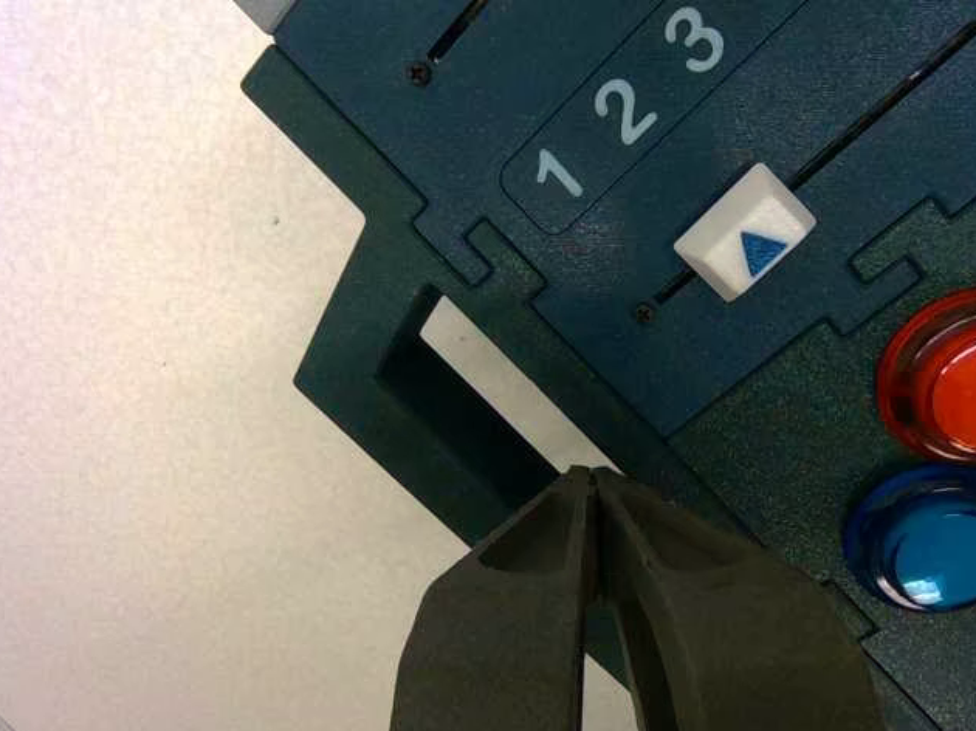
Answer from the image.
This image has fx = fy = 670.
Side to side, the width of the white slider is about 2 cm.
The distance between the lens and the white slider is 10 cm.
